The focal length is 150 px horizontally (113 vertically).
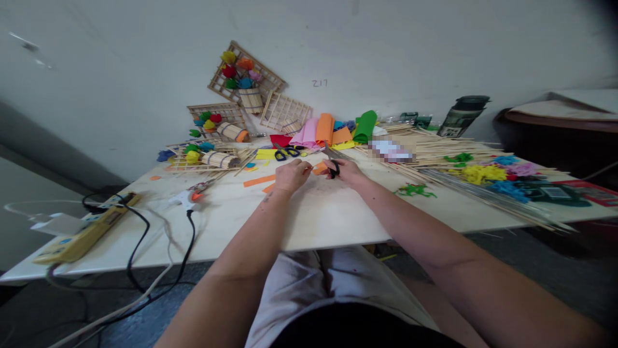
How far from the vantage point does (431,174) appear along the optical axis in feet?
1.299

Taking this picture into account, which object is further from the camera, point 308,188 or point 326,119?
point 326,119

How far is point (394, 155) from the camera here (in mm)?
468

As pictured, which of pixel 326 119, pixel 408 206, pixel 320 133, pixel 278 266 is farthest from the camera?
pixel 326 119

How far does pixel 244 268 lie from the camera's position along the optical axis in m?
0.207

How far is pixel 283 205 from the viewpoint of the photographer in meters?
0.302

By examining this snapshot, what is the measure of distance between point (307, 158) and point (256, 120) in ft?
1.289

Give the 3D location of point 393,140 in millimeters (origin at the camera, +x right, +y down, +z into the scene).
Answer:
(296, -140, 497)

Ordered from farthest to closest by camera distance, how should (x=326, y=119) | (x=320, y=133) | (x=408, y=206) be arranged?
(x=326, y=119)
(x=320, y=133)
(x=408, y=206)

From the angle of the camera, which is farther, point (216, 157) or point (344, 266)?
point (216, 157)

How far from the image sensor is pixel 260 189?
1.407 ft

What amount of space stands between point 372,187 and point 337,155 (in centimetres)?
26.9

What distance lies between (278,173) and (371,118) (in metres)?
0.548

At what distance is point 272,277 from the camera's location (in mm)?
343

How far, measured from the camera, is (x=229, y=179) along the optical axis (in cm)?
47.6

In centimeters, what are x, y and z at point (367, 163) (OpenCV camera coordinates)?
(20.0, -4.0, 47.6)

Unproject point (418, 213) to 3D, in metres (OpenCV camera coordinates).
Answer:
(0.189, 0.090, 0.249)

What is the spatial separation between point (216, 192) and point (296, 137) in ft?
1.278

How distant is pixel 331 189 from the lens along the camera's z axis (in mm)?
398

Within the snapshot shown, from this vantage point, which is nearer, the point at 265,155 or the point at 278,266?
the point at 278,266

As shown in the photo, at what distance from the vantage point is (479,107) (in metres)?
0.448

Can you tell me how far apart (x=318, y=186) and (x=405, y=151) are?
306mm

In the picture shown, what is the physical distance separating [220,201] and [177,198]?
11.0 cm
